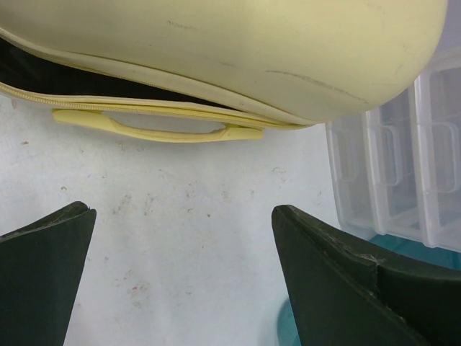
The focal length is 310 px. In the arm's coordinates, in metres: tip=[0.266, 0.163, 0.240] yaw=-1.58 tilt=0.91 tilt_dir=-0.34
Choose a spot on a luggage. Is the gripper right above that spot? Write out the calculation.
Luggage: at (254, 65)
Where the gripper would land: (106, 183)
Offset right in the picture ≈ 0.078 m
Offset up in the picture ≈ 0.094 m
Picture right, in the arm's axes = (cos(yaw), sin(yaw)) = (cos(-1.58), sin(-1.58)) = (-0.009, -1.000)
Picture up, in the arm's axes = (-sin(yaw), cos(yaw)) = (1.000, -0.009)
Move = offset right * picture right + offset up * picture up = 0.078 * (-0.009, -1.000) + 0.094 * (1.000, -0.009) = (0.093, -0.079) m
Goal = tip + move = (0.266, 0.163) + (0.093, -0.079) = (0.359, 0.084) m
Length of the move = sqrt(0.093^2 + (-0.079)^2) = 0.122 m
Lined up (within 0.02 m)? 0.122 >= 0.02, so no
